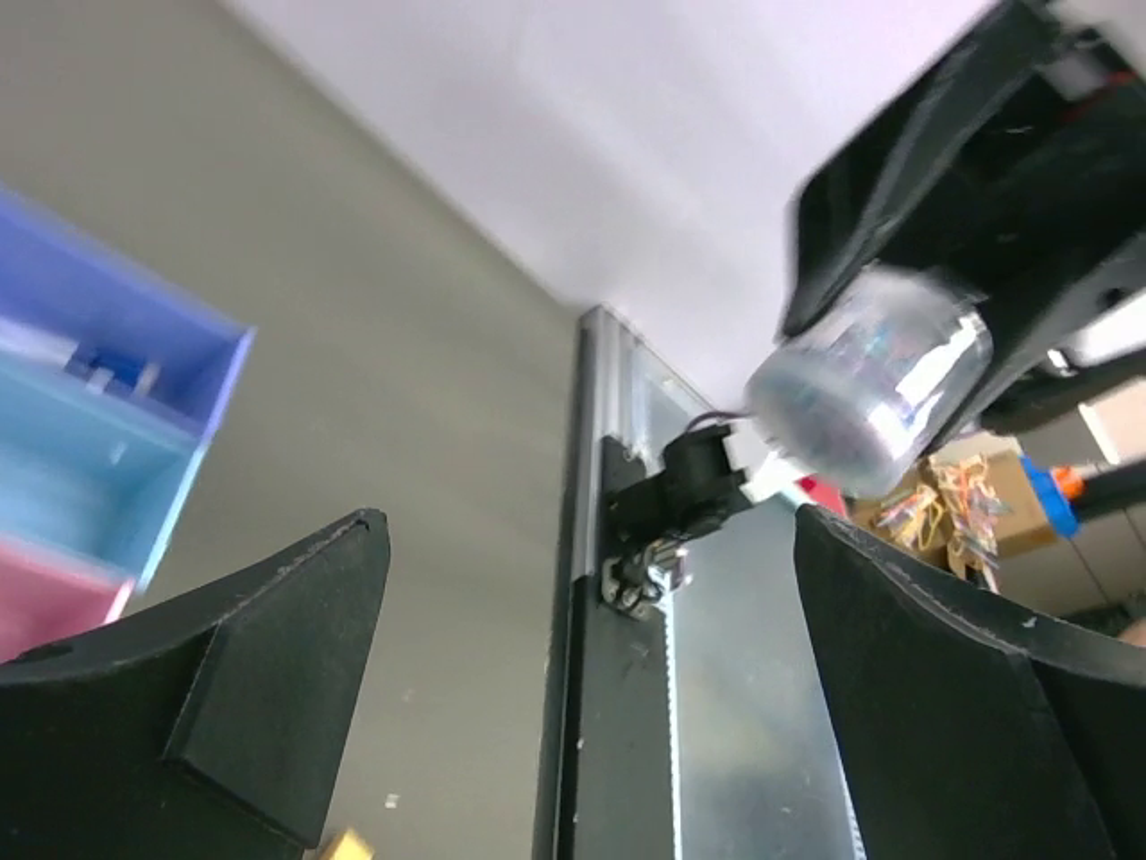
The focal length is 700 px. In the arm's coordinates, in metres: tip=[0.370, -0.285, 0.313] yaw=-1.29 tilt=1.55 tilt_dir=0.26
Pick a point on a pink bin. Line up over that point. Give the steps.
Pink bin: pixel (54, 601)
Spot straight below the gripper: (114, 759)
Error right in the image ≈ -0.055 m
Error up in the image ≈ 0.043 m
Image right, in the arm's axes = (cos(yaw), sin(yaw)) = (cos(-1.29), sin(-1.29)) = (0.277, -0.961)
Image up, in the arm's axes = (-sin(yaw), cos(yaw)) = (0.961, 0.277)
Move = error right × image right + error up × image up = -0.055 × (0.277, -0.961) + 0.043 × (0.961, 0.277) = (0.026, 0.065) m
Target = tip + move = (0.370, -0.285) + (0.026, 0.065) = (0.396, -0.220) m
Length of the move = √(0.026² + 0.065²) = 0.070 m
Lined up before moving (within 0.02 m)? 0.070 ≥ 0.02, so no
